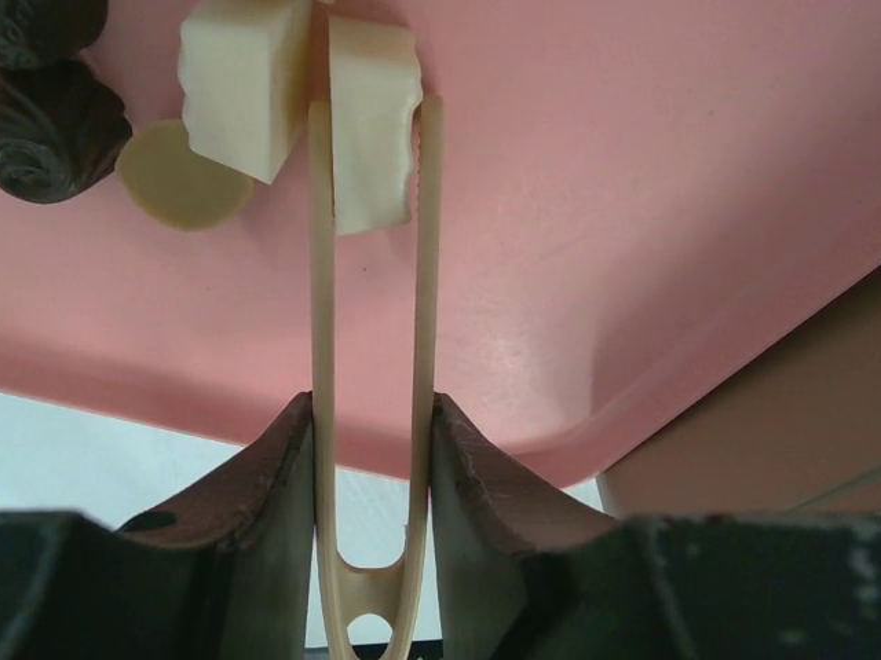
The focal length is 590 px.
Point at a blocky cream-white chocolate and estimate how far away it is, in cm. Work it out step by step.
Position in the image: (368, 124)
Edge pixels: (331, 126), (412, 123)
Size in pixels = √((412 − 331)² + (126 − 123)²) = 81 px
Real size ≈ 1.4 cm
Depth = focal length × real size / size in pixels = 590 × 1.4 / 81 = 10.2 cm
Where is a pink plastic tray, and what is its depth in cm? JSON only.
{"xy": [646, 206], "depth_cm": 13.7}
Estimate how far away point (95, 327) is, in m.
0.168
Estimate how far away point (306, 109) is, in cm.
11.2
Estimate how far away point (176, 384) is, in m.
0.185
